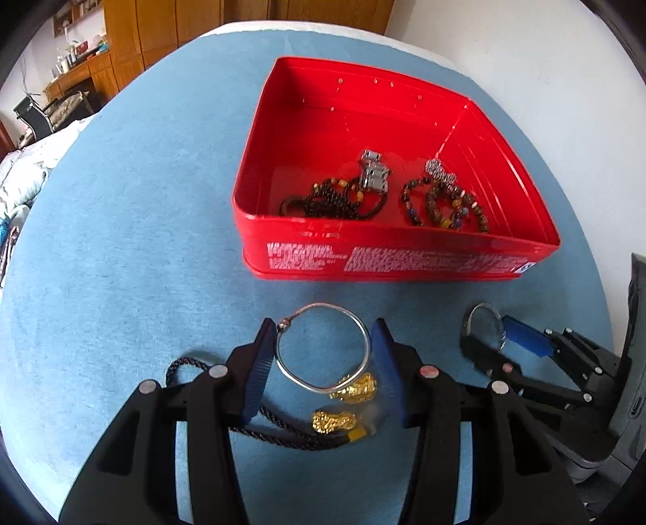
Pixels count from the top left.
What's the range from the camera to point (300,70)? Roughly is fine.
21 cm.
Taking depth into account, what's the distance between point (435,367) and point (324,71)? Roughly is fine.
29 cm.
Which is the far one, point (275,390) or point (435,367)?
Point (275,390).
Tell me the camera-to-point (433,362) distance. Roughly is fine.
15 cm.
